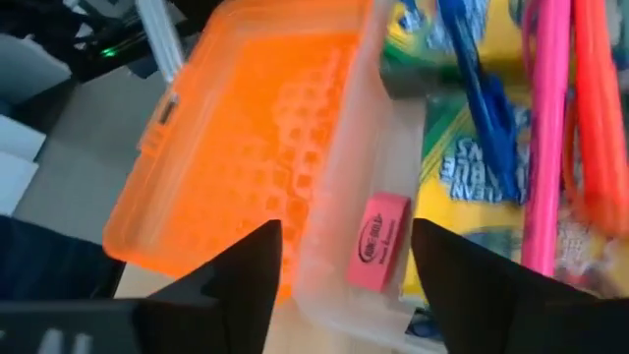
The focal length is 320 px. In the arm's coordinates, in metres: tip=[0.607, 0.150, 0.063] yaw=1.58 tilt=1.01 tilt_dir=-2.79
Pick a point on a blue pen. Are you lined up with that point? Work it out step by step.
Blue pen: pixel (482, 78)
Spot straight below the gripper: (390, 266)
Offset right in the image ≈ 0.056 m
Offset up in the image ≈ 0.064 m
Image right, in the arm's axes = (cos(yaw), sin(yaw)) = (cos(1.58), sin(1.58)) = (-0.009, 1.000)
Image up, in the arm's axes = (-sin(yaw), cos(yaw)) = (-1.000, -0.009)
Move = offset right × image right + offset up × image up = 0.056 × (-0.009, 1.000) + 0.064 × (-1.000, -0.009) = (-0.065, 0.055) m
Target = tip + move = (0.607, 0.150) + (-0.065, 0.055) = (0.542, 0.205) m
Distance to move = √((-0.065)² + 0.055²) = 0.085 m
Lined up (within 0.02 m)? 0.085 ≥ 0.02, so no
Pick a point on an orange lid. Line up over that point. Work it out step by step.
Orange lid: pixel (257, 139)
Spot straight below the gripper: (390, 266)
Offset right in the image ≈ -0.084 m
Offset up in the image ≈ 0.100 m
Image right, in the arm's axes = (cos(yaw), sin(yaw)) = (cos(1.58), sin(1.58)) = (-0.009, 1.000)
Image up, in the arm's axes = (-sin(yaw), cos(yaw)) = (-1.000, -0.009)
Move = offset right × image right + offset up × image up = -0.084 × (-0.009, 1.000) + 0.100 × (-1.000, -0.009) = (-0.099, -0.085) m
Target = tip + move = (0.607, 0.150) + (-0.099, -0.085) = (0.508, 0.065) m
Distance to move = √((-0.099)² + (-0.085)²) = 0.130 m
Lined up before the move (within 0.02 m)? 0.130 ≥ 0.02, so no
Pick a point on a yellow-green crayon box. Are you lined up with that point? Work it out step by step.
Yellow-green crayon box: pixel (471, 168)
Spot straight below the gripper: (390, 266)
Offset right in the image ≈ 0.042 m
Offset up in the image ≈ 0.029 m
Image right, in the arm's axes = (cos(yaw), sin(yaw)) = (cos(1.58), sin(1.58)) = (-0.009, 1.000)
Image up, in the arm's axes = (-sin(yaw), cos(yaw)) = (-1.000, -0.009)
Move = offset right × image right + offset up × image up = 0.042 × (-0.009, 1.000) + 0.029 × (-1.000, -0.009) = (-0.029, 0.042) m
Target = tip + move = (0.607, 0.150) + (-0.029, 0.042) = (0.578, 0.192) m
Distance to move = √((-0.029)² + 0.042²) = 0.051 m
Lined up (within 0.02 m)? 0.051 ≥ 0.02, so no
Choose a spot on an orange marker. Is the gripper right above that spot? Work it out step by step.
Orange marker: pixel (589, 118)
Spot straight below the gripper: (390, 266)
Offset right in the image ≈ 0.081 m
Offset up in the image ≈ 0.032 m
Image right, in the arm's axes = (cos(yaw), sin(yaw)) = (cos(1.58), sin(1.58)) = (-0.009, 1.000)
Image up, in the arm's axes = (-sin(yaw), cos(yaw)) = (-1.000, -0.009)
Move = offset right × image right + offset up × image up = 0.081 × (-0.009, 1.000) + 0.032 × (-1.000, -0.009) = (-0.033, 0.081) m
Target = tip + move = (0.607, 0.150) + (-0.033, 0.081) = (0.574, 0.231) m
Distance to move = √((-0.033)² + 0.081²) = 0.087 m
Lined up (within 0.02 m)? 0.087 ≥ 0.02, so no
